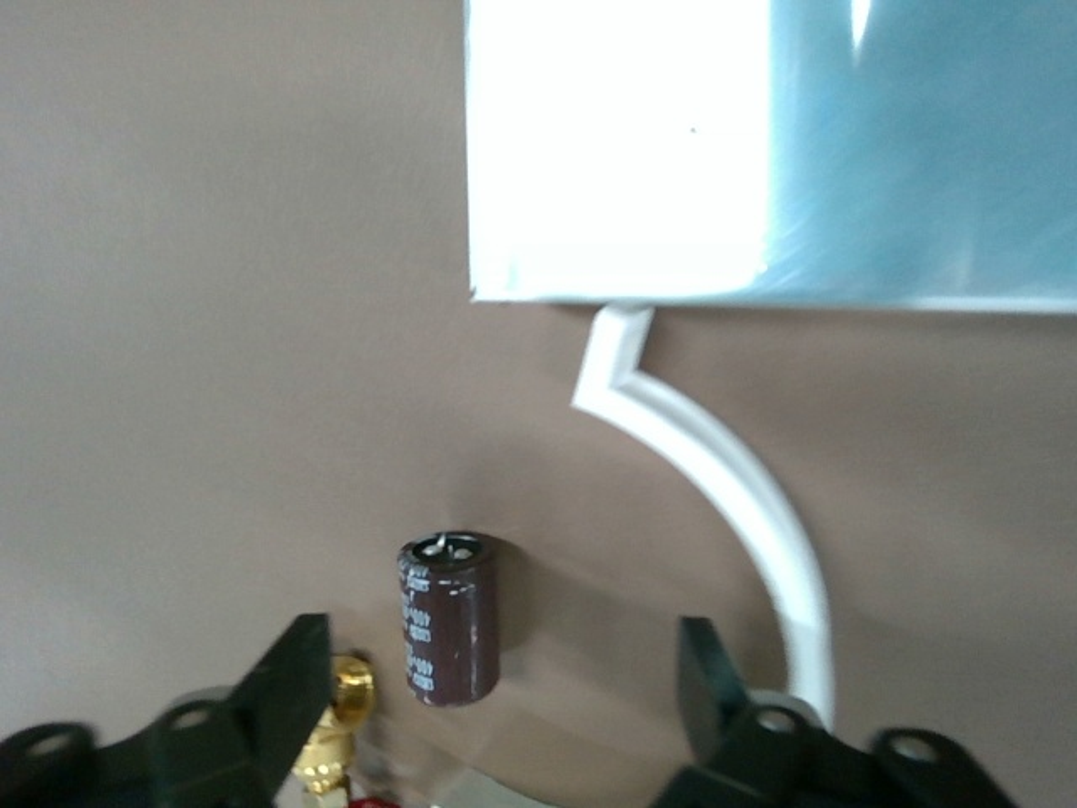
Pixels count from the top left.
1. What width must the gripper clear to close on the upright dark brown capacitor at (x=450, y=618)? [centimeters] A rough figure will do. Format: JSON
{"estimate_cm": 3}
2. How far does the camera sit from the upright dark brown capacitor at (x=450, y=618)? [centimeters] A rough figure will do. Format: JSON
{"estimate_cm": 18}
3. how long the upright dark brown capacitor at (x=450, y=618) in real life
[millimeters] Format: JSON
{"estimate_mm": 50}
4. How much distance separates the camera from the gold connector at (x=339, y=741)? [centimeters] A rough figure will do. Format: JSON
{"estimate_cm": 23}
